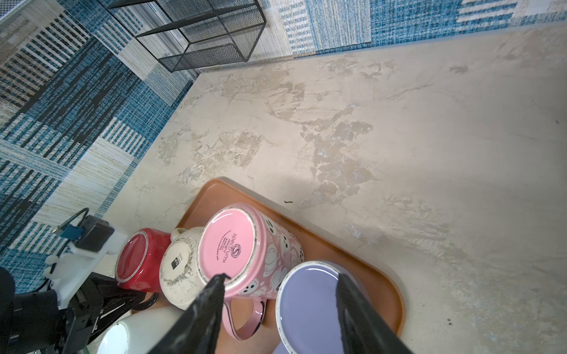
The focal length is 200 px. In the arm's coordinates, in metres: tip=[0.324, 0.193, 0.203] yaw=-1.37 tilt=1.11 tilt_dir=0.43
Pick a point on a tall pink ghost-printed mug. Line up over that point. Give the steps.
Tall pink ghost-printed mug: at (249, 248)
Where the gripper would land: (326, 300)
Offset right in the image ≈ -0.060 m
Offset up in the image ≈ 0.040 m
Image right, in the arm's axes = (cos(yaw), sin(yaw)) = (cos(-1.37), sin(-1.37)) = (0.199, -0.980)
Image up, in the arm's axes = (-sin(yaw), cos(yaw)) = (0.980, 0.199)
Move = offset right × image right + offset up × image up = -0.060 × (0.199, -0.980) + 0.040 × (0.980, 0.199) = (0.027, 0.067) m
New position = tip + move = (0.324, 0.193) + (0.027, 0.067) = (0.351, 0.260) m
Length of the move = √(0.027² + 0.067²) = 0.072 m
Lined up to begin with (within 0.02 m)? 0.072 ≥ 0.02, so no
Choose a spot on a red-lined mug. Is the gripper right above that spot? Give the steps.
Red-lined mug: at (142, 251)
Where the gripper would land: (326, 300)
Offset right in the image ≈ -0.256 m
Offset up in the image ≈ 0.064 m
Image right, in the arm's axes = (cos(yaw), sin(yaw)) = (cos(-1.37), sin(-1.37)) = (0.199, -0.980)
Image up, in the arm's axes = (-sin(yaw), cos(yaw)) = (0.980, 0.199)
Move = offset right × image right + offset up × image up = -0.256 × (0.199, -0.980) + 0.064 × (0.980, 0.199) = (0.012, 0.264) m
New position = tip + move = (0.324, 0.193) + (0.012, 0.264) = (0.336, 0.457) m
Length of the move = √(0.012² + 0.264²) = 0.264 m
Lined up (within 0.02 m)? 0.264 ≥ 0.02, so no
